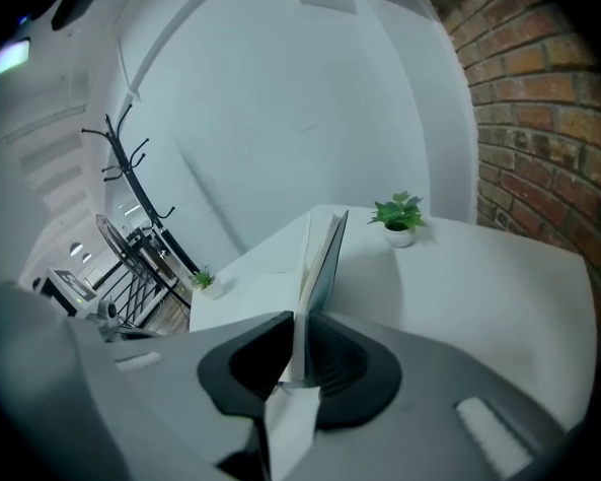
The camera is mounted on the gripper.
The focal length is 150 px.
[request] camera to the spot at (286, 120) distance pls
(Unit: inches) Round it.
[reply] ~22 inches.
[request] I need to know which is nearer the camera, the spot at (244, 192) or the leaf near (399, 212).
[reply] The leaf near (399, 212).
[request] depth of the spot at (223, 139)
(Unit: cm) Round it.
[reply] ~67 centimeters.
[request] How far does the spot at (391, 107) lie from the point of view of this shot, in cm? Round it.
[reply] ~41 centimeters.
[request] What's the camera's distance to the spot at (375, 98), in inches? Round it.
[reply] ~16 inches.
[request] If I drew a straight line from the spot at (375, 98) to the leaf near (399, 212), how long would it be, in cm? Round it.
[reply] ~52 centimeters.
